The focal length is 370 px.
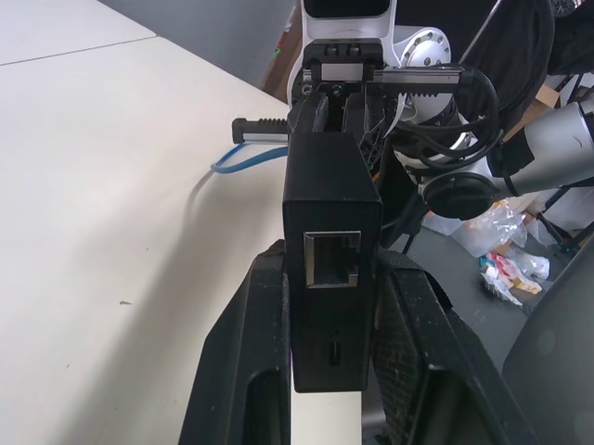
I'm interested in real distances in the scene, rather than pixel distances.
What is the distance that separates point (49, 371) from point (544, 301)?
35.3cm

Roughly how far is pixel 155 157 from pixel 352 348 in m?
0.313

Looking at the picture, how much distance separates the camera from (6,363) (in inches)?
6.59

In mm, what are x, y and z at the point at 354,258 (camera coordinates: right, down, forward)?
(12, 7, 77)

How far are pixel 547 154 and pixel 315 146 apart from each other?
0.995ft

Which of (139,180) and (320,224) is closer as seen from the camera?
(320,224)

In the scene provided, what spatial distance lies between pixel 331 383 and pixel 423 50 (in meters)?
0.269

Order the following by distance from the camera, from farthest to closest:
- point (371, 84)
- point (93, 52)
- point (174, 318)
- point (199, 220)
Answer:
point (93, 52) > point (199, 220) > point (174, 318) > point (371, 84)

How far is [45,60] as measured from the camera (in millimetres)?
391

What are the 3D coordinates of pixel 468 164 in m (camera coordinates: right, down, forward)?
(0.157, -0.054, 0.336)

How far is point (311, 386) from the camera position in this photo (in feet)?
0.304

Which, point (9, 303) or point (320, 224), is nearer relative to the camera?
point (320, 224)

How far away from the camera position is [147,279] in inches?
9.38

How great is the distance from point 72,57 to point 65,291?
351 millimetres

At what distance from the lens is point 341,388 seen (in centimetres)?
9.3

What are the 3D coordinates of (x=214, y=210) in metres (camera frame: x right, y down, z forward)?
(-0.073, -0.011, 0.326)

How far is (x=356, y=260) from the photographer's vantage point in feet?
0.252

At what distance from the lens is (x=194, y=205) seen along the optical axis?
31.8 centimetres

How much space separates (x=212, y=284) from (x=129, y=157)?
15.2 centimetres

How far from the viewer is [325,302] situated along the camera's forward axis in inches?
3.17

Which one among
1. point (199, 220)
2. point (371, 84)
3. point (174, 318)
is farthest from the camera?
point (199, 220)

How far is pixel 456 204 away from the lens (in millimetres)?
362

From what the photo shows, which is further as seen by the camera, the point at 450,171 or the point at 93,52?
the point at 93,52
